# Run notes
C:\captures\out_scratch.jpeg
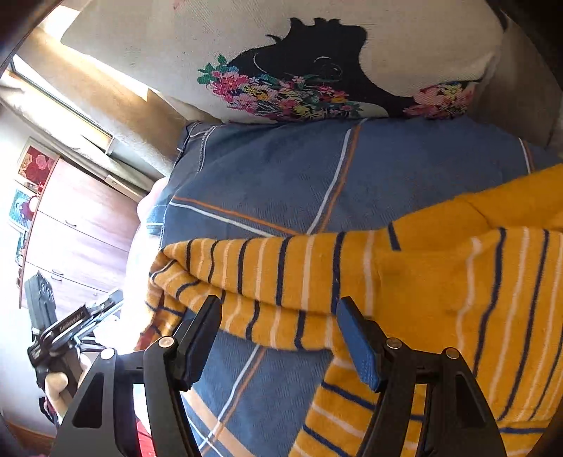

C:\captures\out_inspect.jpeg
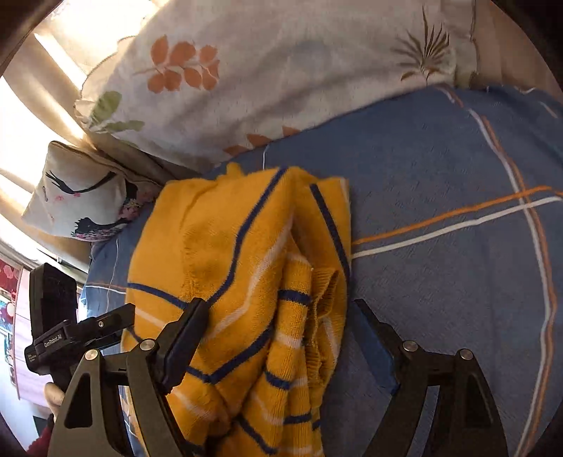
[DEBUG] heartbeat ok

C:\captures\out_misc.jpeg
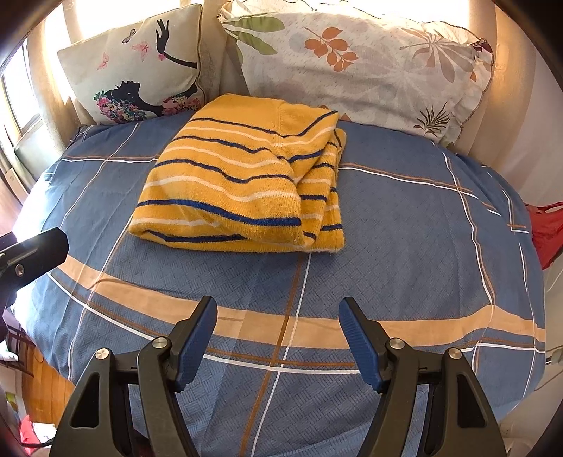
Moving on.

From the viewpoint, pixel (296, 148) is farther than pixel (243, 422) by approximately 0.08 m.
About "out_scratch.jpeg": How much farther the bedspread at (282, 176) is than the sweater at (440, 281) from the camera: 0.10 m.
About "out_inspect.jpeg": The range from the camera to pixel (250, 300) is 0.10 m.
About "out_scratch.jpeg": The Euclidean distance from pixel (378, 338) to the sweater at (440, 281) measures 0.06 m.
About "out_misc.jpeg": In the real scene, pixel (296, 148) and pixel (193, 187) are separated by 0.10 m, point to point.
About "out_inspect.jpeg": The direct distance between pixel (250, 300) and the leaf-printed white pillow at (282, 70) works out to 0.17 m.
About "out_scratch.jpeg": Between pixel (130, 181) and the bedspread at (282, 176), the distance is 1.44 m.
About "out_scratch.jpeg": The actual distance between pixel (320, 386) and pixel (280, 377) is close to 0.03 m.
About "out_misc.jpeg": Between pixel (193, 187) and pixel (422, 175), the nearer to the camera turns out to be pixel (193, 187).
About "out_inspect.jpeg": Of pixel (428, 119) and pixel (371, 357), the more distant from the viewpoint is pixel (428, 119).
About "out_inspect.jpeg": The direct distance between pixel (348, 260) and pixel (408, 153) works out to 0.09 m.
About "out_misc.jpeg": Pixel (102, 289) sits 0.16 m from the camera.
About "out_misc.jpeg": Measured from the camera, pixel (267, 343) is 0.15 m away.
